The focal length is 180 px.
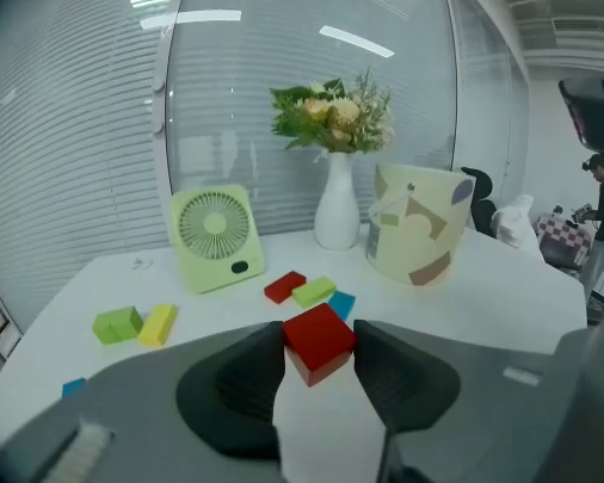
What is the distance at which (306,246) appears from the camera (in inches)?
15.85

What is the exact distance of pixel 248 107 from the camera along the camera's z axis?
35.9cm

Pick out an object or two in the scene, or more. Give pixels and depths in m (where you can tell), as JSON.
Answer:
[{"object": "red block", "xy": [318, 342], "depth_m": 0.088}, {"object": "blue block", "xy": [72, 386]}]

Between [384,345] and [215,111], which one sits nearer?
[384,345]

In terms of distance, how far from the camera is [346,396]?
0.428ft

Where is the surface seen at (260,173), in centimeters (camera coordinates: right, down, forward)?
(-10.5, -17.0, 43.2)

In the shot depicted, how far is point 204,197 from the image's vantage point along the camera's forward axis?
0.276m

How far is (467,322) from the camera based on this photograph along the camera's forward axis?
17.6 cm

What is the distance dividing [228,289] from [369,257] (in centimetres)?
25.5

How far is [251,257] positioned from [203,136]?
0.306 meters

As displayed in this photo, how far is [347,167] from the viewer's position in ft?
1.044

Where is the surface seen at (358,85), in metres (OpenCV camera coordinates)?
(0.093, -0.274, 0.243)

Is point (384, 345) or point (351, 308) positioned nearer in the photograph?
point (384, 345)

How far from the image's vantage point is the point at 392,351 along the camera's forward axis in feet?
0.193

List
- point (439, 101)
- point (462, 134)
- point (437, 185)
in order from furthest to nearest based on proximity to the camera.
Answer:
1. point (462, 134)
2. point (439, 101)
3. point (437, 185)

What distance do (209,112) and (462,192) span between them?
51.4 cm

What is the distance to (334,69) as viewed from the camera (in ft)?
1.210

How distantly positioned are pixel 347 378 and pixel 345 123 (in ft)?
1.121
